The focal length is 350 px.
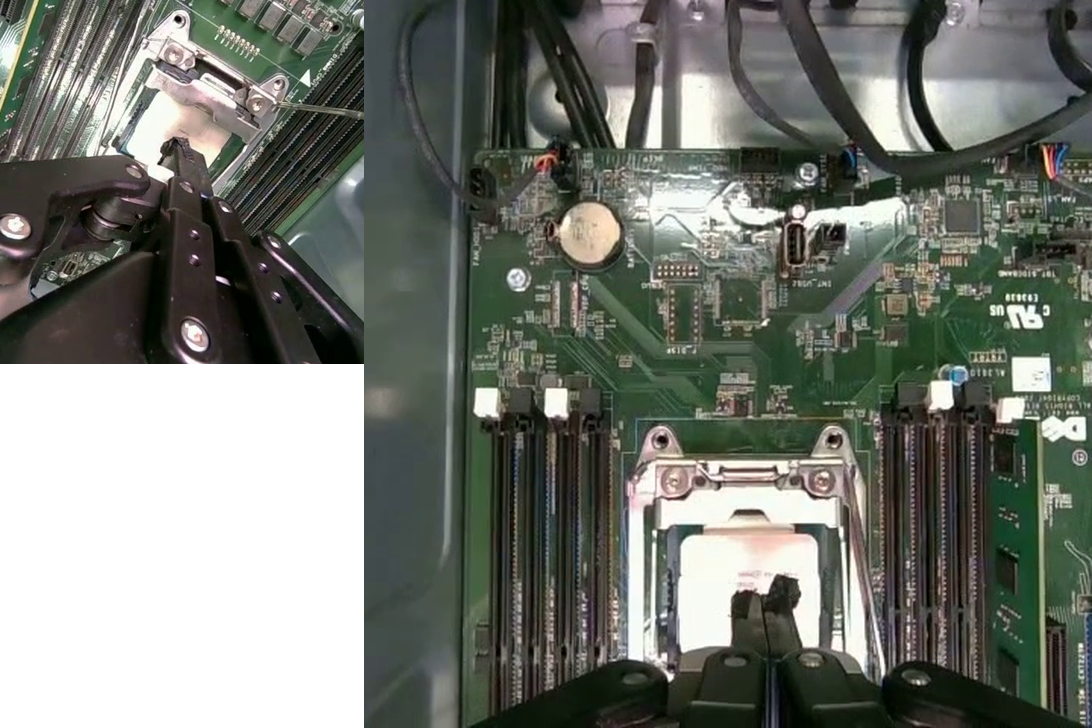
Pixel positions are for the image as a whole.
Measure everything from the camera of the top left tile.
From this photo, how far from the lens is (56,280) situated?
24.2cm

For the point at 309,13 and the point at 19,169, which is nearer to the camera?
the point at 19,169

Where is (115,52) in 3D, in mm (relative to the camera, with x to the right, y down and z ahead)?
(-31, -61, 163)

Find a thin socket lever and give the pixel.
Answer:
(344, 112)

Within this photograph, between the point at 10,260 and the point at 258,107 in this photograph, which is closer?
the point at 10,260

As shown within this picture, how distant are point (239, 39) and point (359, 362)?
135 millimetres

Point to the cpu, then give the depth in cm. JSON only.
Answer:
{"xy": [150, 124], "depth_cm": 17.6}

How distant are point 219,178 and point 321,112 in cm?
6.2

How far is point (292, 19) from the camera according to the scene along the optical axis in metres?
0.155

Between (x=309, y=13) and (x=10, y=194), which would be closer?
(x=10, y=194)

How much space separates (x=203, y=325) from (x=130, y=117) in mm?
129

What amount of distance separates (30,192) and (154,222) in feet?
0.148

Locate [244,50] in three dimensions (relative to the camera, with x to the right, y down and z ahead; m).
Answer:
(0.029, -0.061, 0.167)

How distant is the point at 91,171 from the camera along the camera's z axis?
10.3 cm

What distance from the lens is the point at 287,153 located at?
0.632ft

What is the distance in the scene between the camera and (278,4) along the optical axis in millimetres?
153

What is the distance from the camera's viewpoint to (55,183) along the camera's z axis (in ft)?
0.298

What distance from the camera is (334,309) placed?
10.4 centimetres

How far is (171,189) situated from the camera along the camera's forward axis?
0.389ft
